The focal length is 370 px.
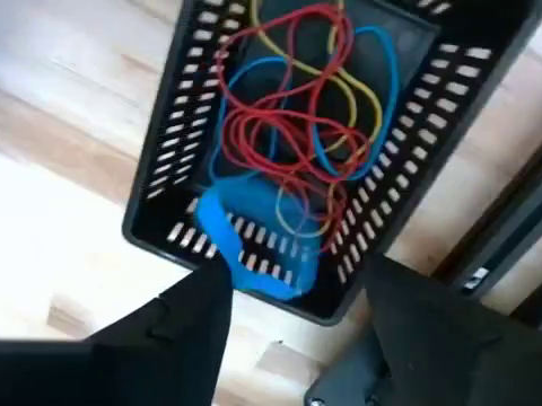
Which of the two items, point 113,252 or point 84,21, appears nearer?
point 84,21

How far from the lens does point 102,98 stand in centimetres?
20.4

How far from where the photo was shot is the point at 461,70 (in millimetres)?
144

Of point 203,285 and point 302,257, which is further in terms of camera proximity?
point 302,257

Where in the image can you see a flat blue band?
(225,235)

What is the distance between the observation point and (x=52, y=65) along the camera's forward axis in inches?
7.87

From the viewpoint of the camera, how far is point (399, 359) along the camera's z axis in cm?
8.5

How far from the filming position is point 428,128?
0.499ft

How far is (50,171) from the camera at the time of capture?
227 millimetres

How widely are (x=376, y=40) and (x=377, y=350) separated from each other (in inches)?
6.83

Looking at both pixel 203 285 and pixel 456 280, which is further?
pixel 456 280

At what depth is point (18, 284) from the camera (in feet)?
0.879

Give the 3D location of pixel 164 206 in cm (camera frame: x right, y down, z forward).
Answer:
(-5.5, 0.2, 19.0)

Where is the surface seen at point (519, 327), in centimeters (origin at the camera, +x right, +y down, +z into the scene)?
(4.3, 2.1, 6.3)

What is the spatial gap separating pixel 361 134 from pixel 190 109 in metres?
0.083

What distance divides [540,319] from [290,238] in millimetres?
140

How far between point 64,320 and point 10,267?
0.055 m

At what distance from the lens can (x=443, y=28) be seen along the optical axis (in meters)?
0.161
